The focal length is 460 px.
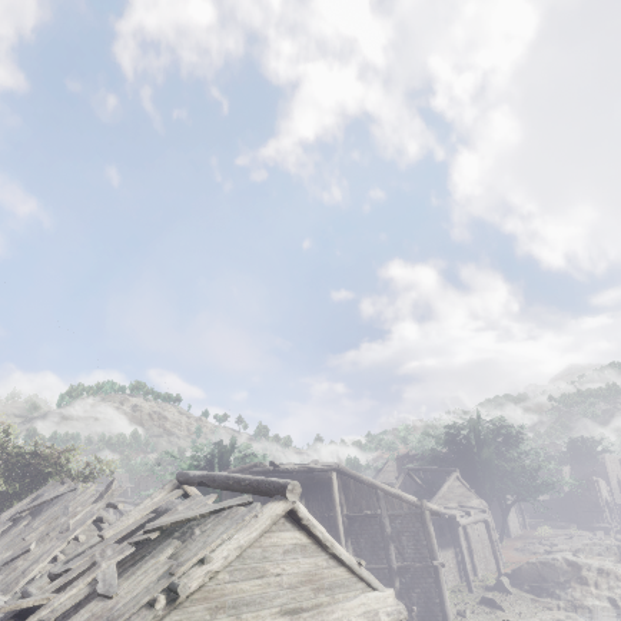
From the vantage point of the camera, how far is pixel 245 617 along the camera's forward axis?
8.30m

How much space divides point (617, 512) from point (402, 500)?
2056 inches

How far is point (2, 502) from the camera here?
2024 centimetres

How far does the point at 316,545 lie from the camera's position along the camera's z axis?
1025 centimetres

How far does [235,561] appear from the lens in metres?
8.43

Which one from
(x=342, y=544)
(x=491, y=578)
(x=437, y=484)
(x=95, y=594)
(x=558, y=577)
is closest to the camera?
(x=95, y=594)

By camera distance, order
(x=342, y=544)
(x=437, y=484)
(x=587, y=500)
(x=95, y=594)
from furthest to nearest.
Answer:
(x=587, y=500) → (x=437, y=484) → (x=342, y=544) → (x=95, y=594)

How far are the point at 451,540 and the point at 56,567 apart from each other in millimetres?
32721

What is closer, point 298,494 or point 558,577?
point 298,494

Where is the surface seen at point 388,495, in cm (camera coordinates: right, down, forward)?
(462, 1178, 2737)

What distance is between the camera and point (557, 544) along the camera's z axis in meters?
45.3

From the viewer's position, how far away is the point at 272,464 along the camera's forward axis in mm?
25922

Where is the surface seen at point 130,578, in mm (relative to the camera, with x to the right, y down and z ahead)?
(-3349, 5120, 7592)

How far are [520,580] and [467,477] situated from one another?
13816 mm

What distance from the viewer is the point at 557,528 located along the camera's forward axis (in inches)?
2255

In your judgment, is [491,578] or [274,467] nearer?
[274,467]

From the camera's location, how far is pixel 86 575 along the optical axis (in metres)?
8.14

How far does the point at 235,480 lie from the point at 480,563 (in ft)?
113

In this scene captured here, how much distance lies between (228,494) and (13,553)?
1510cm

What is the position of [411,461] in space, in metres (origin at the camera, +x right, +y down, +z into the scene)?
(12.89, 20.94, 59.92)

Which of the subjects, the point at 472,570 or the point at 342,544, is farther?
the point at 472,570

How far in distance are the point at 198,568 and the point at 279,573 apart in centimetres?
224

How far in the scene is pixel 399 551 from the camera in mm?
25793
